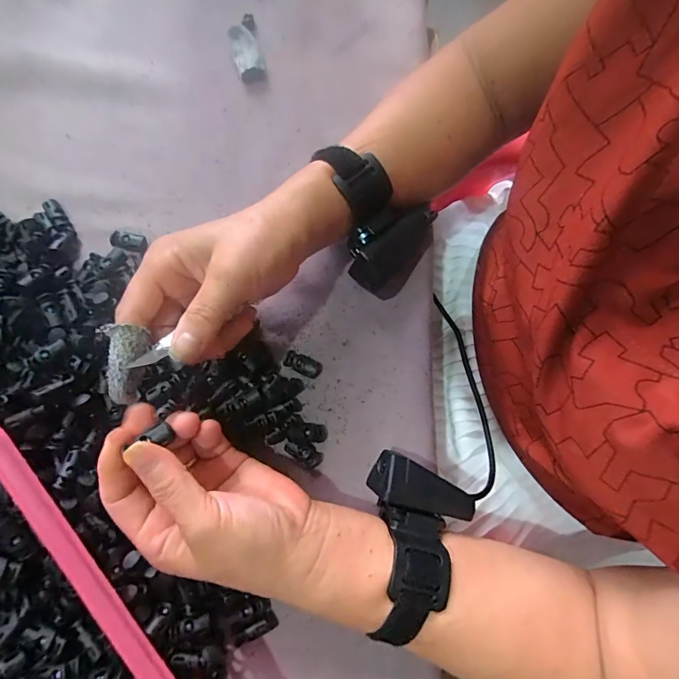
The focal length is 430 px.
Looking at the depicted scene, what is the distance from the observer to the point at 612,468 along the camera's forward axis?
8.46 inches

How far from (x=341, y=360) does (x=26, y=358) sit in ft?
0.728

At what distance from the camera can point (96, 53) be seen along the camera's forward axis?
15.78 inches

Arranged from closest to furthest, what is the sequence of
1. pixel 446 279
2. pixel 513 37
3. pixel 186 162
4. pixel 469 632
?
1. pixel 469 632
2. pixel 513 37
3. pixel 186 162
4. pixel 446 279

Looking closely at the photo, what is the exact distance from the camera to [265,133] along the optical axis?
0.380m

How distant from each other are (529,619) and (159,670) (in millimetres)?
209

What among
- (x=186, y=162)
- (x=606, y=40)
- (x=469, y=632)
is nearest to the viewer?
(x=606, y=40)

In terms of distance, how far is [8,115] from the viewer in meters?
0.380

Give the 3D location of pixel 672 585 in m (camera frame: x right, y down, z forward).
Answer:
(0.176, 0.130, 0.225)

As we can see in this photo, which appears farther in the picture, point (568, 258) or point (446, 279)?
point (446, 279)

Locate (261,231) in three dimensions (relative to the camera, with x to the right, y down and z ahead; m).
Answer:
(-0.047, -0.065, 0.257)

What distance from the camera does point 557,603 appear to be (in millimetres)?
259

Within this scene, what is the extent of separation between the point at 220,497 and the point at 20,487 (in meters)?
0.102

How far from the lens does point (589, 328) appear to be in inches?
9.04

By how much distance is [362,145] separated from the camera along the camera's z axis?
298 mm

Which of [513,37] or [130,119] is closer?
[513,37]

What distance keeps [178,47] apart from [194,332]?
1.046ft

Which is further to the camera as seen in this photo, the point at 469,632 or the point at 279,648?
the point at 279,648

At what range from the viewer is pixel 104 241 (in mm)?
360

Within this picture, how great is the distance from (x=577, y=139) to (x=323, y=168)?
150mm

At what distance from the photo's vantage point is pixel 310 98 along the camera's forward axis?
1.290 ft

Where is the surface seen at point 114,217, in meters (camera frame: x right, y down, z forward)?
(-0.191, -0.104, 0.363)

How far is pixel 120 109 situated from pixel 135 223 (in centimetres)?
11.1
